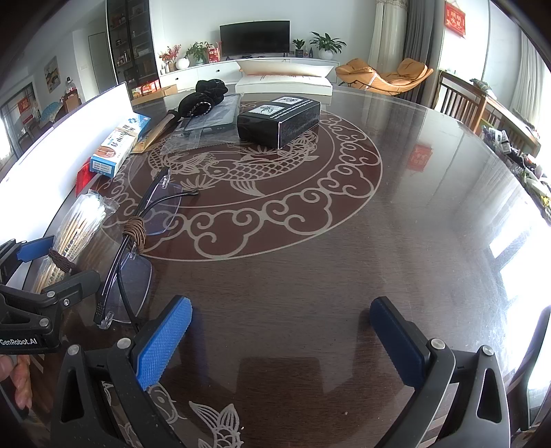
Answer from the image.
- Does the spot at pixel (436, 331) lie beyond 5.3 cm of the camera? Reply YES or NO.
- YES
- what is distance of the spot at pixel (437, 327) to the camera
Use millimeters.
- 101 mm
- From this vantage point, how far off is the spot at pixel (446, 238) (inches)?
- 5.7 in
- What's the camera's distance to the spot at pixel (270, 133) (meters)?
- 0.205 m
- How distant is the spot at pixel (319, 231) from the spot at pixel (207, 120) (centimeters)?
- 22.5 cm
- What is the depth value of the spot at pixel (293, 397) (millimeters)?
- 85 mm
